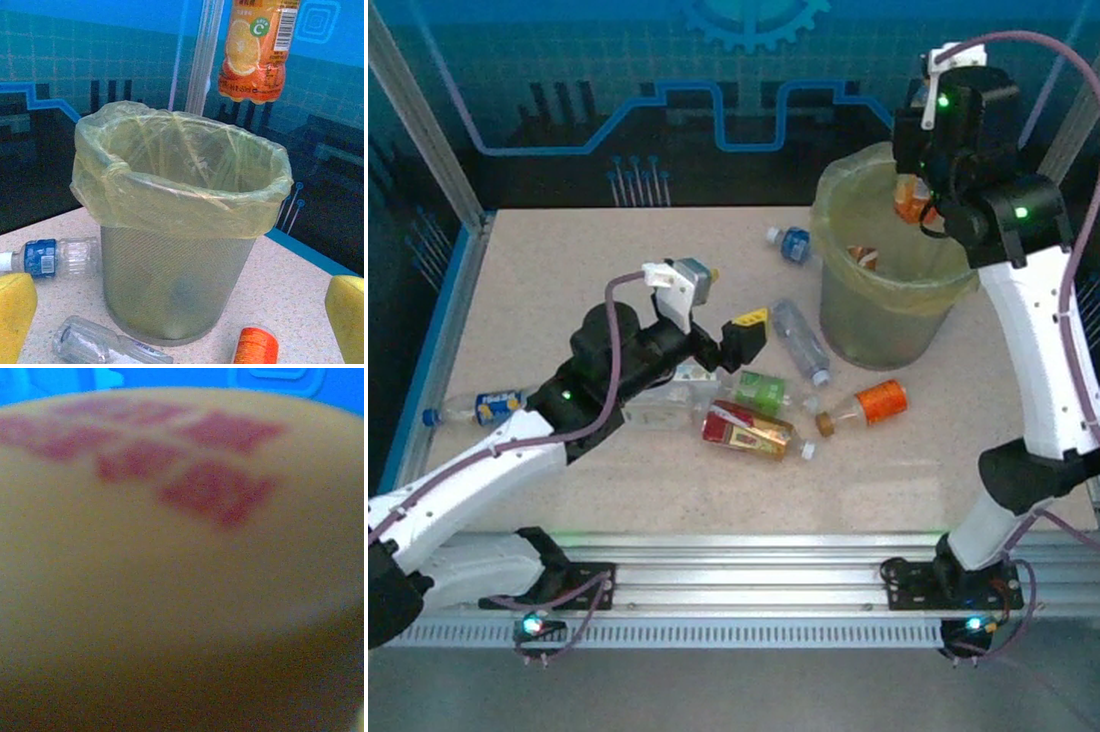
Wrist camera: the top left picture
Relative to where the hand is now, is the orange bottle at (254, 47) left or right? Tell me briefly.
Hmm, right.

Which way in the onboard image, up or down, gets the tool pointing at the orange bottle at (254, 47)? Tell me briefly.
That's a move up.

How far to go forward till I'm level with the orange bottle at (254, 47)? Tell me briefly.
The orange bottle at (254, 47): 216mm.

